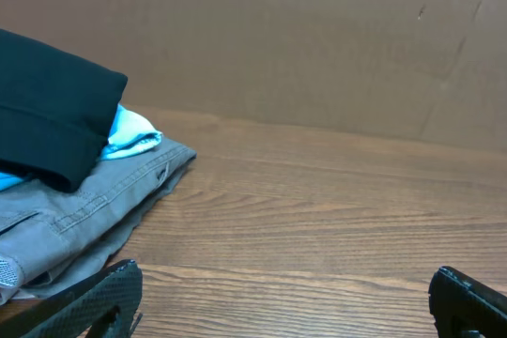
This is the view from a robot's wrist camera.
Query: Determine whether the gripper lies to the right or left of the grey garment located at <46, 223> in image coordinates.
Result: Right.
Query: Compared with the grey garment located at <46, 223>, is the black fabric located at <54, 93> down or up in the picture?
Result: Up.
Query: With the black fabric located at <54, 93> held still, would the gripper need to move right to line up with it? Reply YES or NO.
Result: NO.
